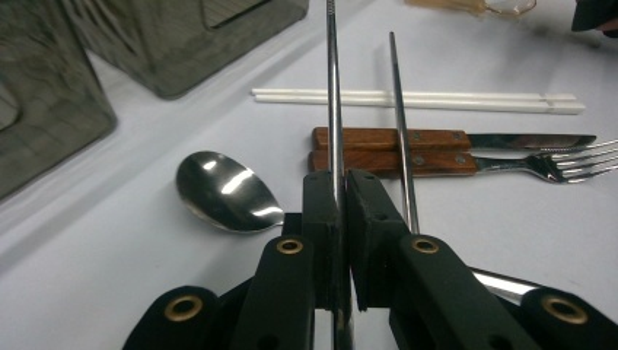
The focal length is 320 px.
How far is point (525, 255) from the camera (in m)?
0.17
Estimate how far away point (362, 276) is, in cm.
8.0
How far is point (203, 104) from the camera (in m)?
0.19
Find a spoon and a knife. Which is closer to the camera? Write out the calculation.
Spoon: at (226, 194), depth ~ 14.5 cm
Knife: at (362, 139), depth ~ 18.0 cm
Depths: 14.5 < 18.0
Closer to the camera: spoon
